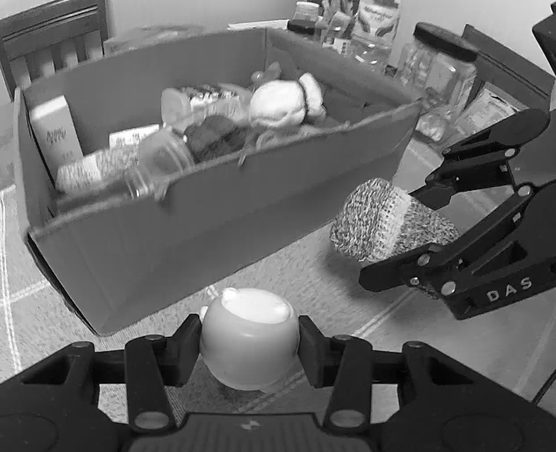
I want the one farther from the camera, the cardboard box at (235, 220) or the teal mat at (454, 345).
teal mat
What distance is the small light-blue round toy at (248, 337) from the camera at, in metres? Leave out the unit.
0.122
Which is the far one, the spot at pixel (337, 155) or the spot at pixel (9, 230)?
spot at pixel (9, 230)
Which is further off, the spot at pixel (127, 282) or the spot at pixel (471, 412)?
spot at pixel (127, 282)
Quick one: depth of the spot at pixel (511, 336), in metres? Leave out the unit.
0.219
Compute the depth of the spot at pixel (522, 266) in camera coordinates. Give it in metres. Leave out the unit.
0.107
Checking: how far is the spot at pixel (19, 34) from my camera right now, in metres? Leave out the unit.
0.627
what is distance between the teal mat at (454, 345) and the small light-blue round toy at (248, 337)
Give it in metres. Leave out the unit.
0.176
